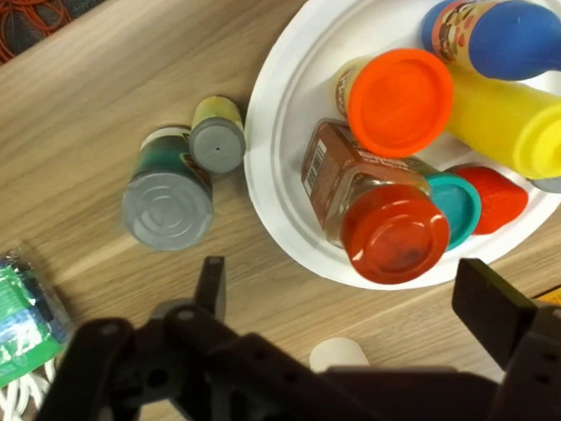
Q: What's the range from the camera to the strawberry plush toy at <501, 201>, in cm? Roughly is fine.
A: Roughly 26 cm
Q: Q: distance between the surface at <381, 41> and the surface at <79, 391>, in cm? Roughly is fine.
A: Roughly 23 cm
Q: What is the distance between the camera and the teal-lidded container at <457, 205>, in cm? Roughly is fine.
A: Roughly 24 cm
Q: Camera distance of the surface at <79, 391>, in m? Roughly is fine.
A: Roughly 0.08 m
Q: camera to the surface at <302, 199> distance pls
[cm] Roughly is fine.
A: Roughly 28 cm
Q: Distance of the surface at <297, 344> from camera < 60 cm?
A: Yes
